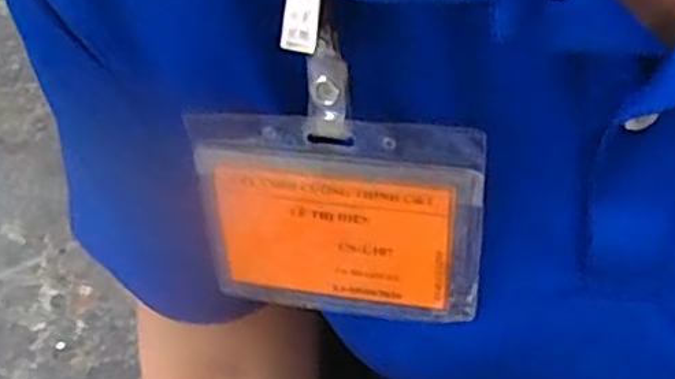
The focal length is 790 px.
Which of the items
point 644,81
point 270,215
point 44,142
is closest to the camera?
point 644,81

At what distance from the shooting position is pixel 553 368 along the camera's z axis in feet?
1.023

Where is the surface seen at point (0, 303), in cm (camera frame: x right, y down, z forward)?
(-67.0, 22.7, 156.3)

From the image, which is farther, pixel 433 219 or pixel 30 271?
pixel 30 271

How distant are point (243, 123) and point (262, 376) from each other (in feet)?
0.604

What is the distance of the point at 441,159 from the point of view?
252 mm

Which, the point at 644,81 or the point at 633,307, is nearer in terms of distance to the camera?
the point at 644,81

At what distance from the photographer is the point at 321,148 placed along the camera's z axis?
26.1cm

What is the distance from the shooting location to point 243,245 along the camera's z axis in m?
0.294

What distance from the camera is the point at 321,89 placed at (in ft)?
0.820

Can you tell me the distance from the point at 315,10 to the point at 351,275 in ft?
0.341

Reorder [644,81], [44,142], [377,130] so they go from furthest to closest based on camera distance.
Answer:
[44,142], [377,130], [644,81]

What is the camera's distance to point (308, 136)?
0.854 ft

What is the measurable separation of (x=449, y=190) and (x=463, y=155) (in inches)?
0.55

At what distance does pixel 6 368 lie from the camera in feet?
4.913

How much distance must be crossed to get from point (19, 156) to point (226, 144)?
66.99 inches

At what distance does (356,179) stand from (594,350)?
4.64 inches

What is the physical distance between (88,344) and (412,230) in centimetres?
141.6

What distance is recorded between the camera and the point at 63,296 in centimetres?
158.8

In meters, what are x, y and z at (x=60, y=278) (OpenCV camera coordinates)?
(-0.567, 0.183, 1.611)

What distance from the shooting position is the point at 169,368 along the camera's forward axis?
1.306 feet

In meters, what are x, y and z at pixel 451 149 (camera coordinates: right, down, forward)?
(0.036, -0.013, 0.251)
